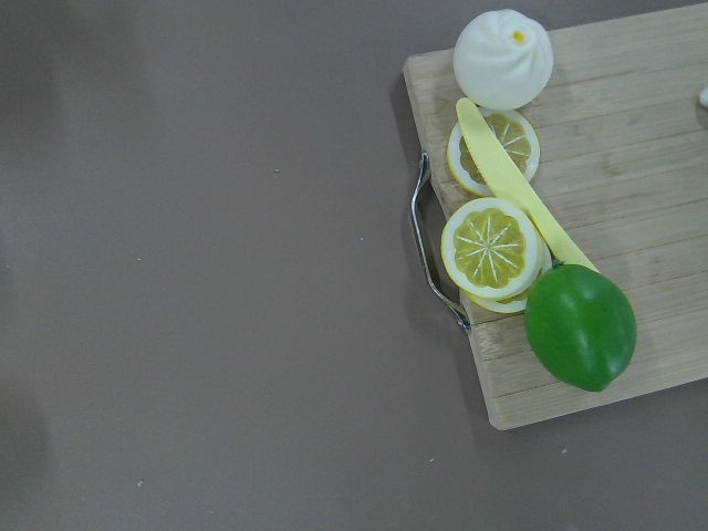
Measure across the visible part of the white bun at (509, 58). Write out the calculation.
True size ≈ 5.8 cm
Edge pixels: (454, 67), (553, 52)
Size in pixels = √((553 − 454)² + (67 − 52)²) = 100 px
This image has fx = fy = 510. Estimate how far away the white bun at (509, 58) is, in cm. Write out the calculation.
Distance from the camera = focal length × true size / size in pixels = 510 × 5.8 / 100 = 29.6 cm
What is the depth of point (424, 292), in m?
0.333
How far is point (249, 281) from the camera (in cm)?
32.7
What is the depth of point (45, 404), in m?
0.314
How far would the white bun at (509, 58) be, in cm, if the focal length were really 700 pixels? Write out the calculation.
Distance from the camera = focal length × true size / size in pixels = 700 × 5.8 / 100 = 40.6 cm
